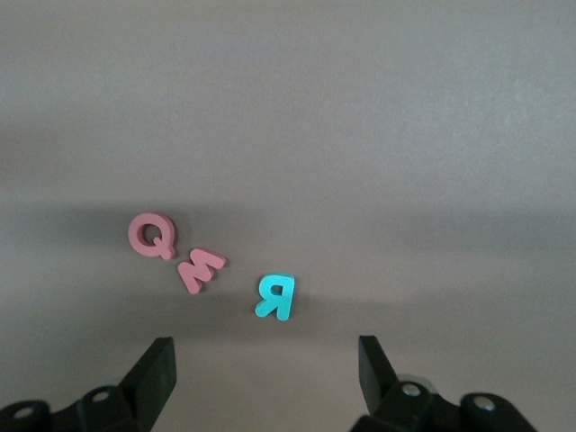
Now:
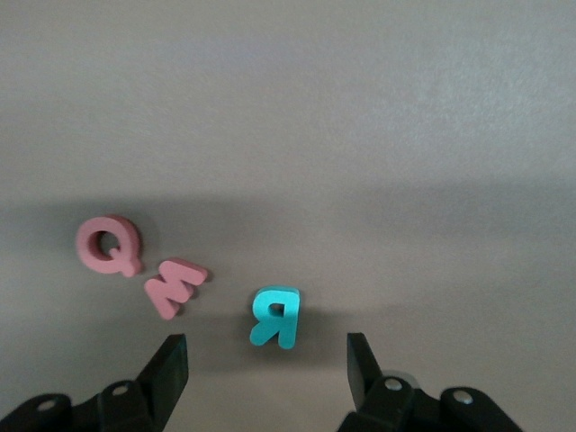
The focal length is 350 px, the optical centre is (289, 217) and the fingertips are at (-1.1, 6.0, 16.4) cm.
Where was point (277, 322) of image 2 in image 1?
[277, 299]
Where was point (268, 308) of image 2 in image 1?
[270, 288]
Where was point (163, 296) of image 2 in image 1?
[191, 275]
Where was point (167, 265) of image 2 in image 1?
[196, 252]
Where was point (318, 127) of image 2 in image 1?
[315, 156]
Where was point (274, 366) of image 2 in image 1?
[272, 333]
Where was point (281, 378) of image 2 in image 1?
[277, 343]
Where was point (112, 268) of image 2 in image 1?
[153, 252]
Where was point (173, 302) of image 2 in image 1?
[198, 281]
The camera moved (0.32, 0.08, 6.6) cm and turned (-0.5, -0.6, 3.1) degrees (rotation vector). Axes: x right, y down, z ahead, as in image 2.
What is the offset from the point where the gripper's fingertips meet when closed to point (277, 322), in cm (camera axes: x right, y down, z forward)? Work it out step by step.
In image 1: (277, 299)
Lens distortion: small
Without the rotation = (277, 299) rotated by (0.5, 0.6, -3.1) degrees = (285, 296)
Shift in y = 296 - 322 = -26 px
Pixels from centre = 296 - 217 = 79 px
Depth = (focal length × move down - pixels from centre × move ahead) / shift = (350 × 0.08 - 79 × 6.6) / (-26) = (28 - 521.4) / (-26) = -493.4 / (-26) = 19.0 cm
Right of the camera = (x - centre x) × depth / focal length = (277 - 289) × 19.0 / 350 = -0.7 cm
Down from the camera = (y - centre y) × depth / focal length = (322 - 217) × 19.0 / 350 = 5.7 cm
Offset = (right, down, depth) - fingertips = (-0.7, 5.7, 19.0) - (-1.1, 6.0, 16.4) = (0.4, -0.3, 2.6) cm
Is that point where the fingertips would close? no
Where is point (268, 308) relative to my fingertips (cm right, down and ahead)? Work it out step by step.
In image 1: (270, 288)
Lens distortion: small
Without the rotation = (270, 288) rotated by (0.5, 0.6, -3.1) degrees = (277, 286)
Shift in y = 286 - 308 = -22 px
Pixels from centre = 286 - 217 = 69 px
Depth = (focal length × move down - pixels from centre × move ahead) / shift = (350 × 0.08 - 69 × 6.6) / (-22) = (28 - 455.4) / (-22) = -427.4 / (-22) = 19.4 cm
Right of the camera = (x - centre x) × depth / focal length = (268 - 289) × 19.4 / 350 = -1.2 cm
Down from the camera = (y - centre y) × depth / focal length = (308 - 217) × 19.4 / 350 = 5.0 cm
Offset = (right, down, depth) - fingertips = (-1.2, 5.0, 19.4) - (-1.1, 6.0, 16.4) = (-0.1, -1.0, 3.0) cm
Is that point where the fingertips would close? no
